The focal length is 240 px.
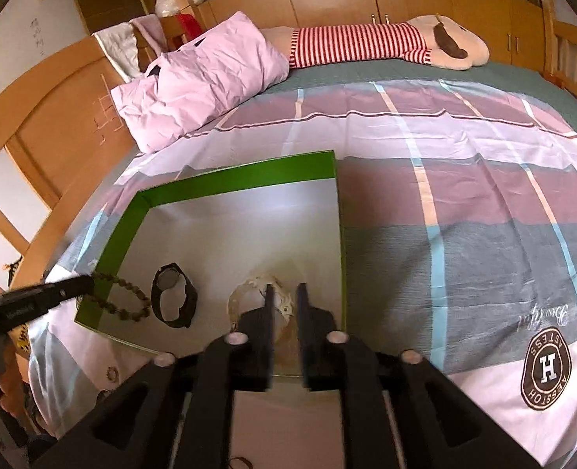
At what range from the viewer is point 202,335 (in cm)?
21.7

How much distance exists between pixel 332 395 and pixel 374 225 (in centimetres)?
17.3

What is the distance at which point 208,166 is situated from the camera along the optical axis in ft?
1.40

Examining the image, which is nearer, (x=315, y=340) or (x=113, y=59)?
(x=315, y=340)

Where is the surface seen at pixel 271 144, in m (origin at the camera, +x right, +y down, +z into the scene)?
(-0.031, -0.163, 0.415)

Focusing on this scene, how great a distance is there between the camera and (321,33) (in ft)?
2.21

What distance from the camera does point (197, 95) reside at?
533mm

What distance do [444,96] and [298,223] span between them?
0.48 meters

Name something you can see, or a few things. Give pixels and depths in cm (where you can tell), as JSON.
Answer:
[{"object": "hair tie", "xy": [239, 464]}, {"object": "plaid bedsheet", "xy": [467, 210], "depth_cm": 22.2}, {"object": "small ring", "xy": [113, 373]}, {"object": "pink pillow", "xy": [204, 80], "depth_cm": 52.2}, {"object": "striped plush toy", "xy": [370, 43], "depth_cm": 64.2}, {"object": "white watch", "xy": [251, 288], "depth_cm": 21.5}]

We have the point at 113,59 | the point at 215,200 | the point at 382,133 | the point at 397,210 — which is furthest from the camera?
the point at 113,59

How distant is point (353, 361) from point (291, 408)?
13.9cm

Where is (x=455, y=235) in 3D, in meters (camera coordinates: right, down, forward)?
(0.173, 0.002, 0.208)

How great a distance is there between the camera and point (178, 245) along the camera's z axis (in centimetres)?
30.6

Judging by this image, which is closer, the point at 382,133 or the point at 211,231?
the point at 211,231

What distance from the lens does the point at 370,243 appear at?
23.5cm

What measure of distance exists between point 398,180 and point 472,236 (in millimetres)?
119

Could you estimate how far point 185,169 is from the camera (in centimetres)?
42.9

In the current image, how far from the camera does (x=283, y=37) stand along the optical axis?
695 millimetres
